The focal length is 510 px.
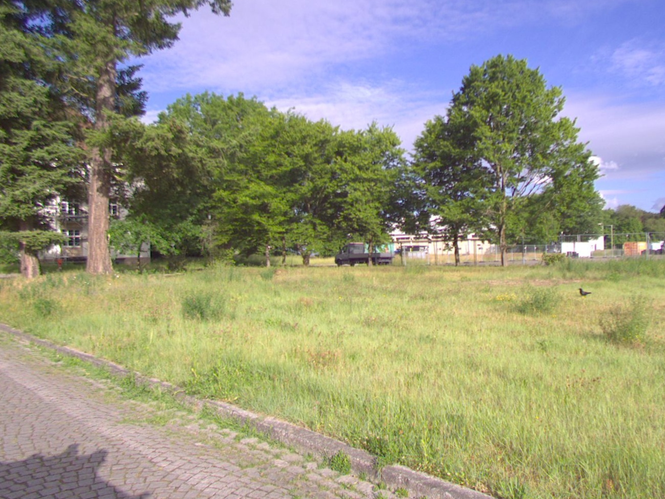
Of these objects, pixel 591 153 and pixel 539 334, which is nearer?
pixel 539 334

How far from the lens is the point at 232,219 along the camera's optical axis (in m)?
36.7

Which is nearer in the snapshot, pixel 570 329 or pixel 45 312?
pixel 570 329

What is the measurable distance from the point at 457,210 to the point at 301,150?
1216 centimetres

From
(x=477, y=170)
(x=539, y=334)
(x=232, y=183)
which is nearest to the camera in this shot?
(x=539, y=334)

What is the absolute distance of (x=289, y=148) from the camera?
35.6m

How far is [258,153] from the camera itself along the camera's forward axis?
35.3 meters

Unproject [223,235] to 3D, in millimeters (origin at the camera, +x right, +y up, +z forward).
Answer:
(-8093, 1011, 39027)

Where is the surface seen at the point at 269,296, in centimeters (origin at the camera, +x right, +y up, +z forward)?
(-168, -124, 1408)

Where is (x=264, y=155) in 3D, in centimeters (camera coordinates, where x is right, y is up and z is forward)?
(-471, 643, 3619)

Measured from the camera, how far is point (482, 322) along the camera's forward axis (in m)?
9.61

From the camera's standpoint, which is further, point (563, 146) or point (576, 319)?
point (563, 146)

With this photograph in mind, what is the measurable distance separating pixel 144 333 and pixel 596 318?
8618 mm

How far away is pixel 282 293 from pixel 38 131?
13.7m

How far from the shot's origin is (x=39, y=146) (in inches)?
914

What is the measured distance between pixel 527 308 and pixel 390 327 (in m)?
4.01

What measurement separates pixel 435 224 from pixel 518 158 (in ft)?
20.8

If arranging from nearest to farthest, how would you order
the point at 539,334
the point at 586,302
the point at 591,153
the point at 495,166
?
the point at 539,334, the point at 586,302, the point at 591,153, the point at 495,166

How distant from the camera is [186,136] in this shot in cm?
1982

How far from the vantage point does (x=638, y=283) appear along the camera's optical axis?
17.1 m

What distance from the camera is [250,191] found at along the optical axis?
33235mm

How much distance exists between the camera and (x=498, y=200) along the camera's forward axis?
28.1 metres

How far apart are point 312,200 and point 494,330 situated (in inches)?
1228
